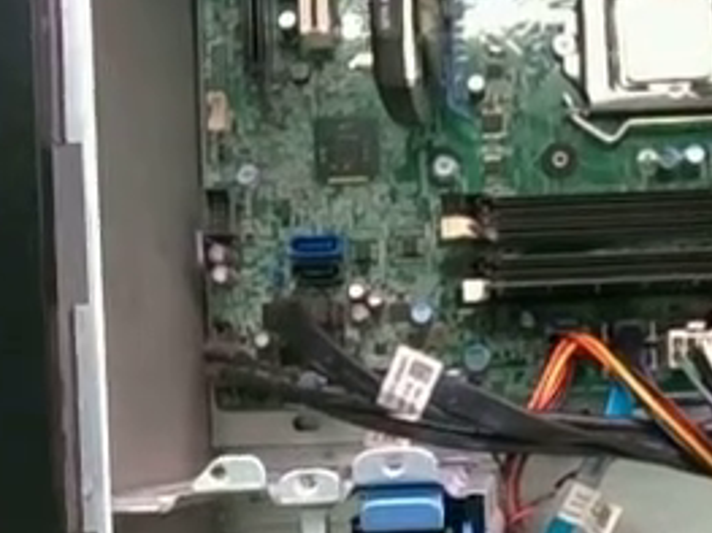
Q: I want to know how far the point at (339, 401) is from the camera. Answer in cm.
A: 30 centimetres.
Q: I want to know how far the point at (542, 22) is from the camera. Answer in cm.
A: 37 centimetres.
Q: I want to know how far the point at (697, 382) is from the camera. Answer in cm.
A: 31 centimetres.
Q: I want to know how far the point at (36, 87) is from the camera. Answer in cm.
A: 22 centimetres.
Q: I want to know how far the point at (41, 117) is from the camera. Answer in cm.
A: 22 centimetres.
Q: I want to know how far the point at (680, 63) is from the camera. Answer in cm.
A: 36 centimetres.
